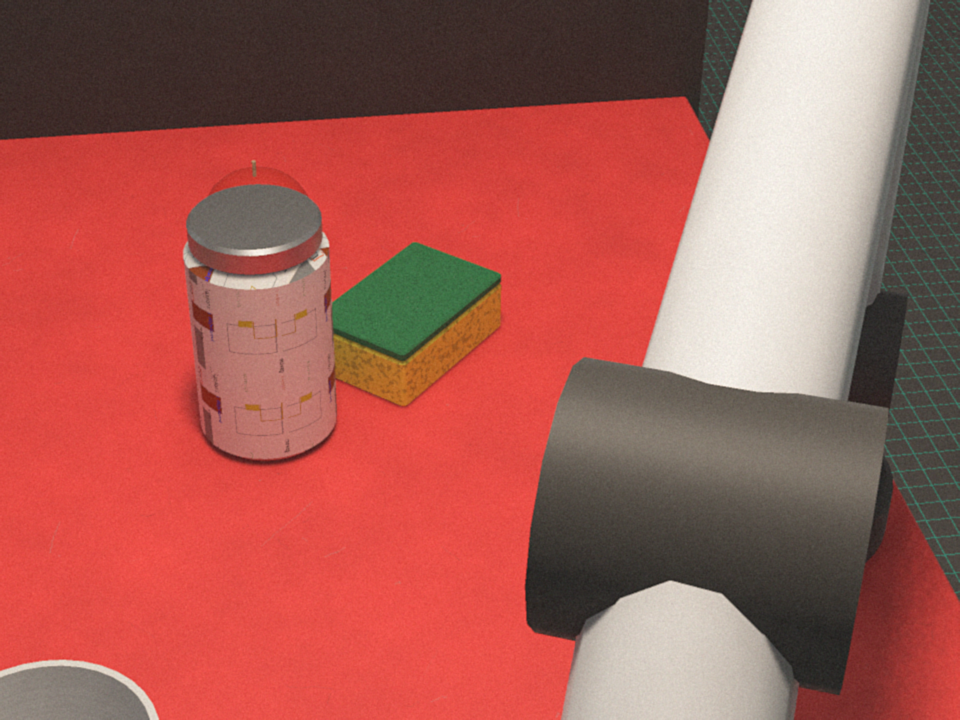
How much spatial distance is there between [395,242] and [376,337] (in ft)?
0.544

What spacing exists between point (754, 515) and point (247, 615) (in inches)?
16.39

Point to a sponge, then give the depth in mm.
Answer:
(413,321), 978 mm

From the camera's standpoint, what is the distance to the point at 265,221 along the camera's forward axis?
0.879m

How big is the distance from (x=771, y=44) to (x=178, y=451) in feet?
1.464

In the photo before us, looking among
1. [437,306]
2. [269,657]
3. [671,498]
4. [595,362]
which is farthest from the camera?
[437,306]

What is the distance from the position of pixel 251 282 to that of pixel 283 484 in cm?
11.9

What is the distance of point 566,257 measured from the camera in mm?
1106

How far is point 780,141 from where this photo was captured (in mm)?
585

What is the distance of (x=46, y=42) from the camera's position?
118.7 cm

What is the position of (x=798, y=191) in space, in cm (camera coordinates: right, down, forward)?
(10.5, -5.5, 56.9)

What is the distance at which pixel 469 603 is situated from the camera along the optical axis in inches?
33.41

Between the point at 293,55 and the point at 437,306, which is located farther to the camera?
the point at 293,55

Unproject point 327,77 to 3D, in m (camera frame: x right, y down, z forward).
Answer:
(-0.109, -0.201, 1.234)

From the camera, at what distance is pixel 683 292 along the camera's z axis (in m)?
0.555

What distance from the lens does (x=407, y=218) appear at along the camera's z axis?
1143 mm

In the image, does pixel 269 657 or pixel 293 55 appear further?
pixel 293 55

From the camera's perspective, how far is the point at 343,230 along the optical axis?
3.707ft
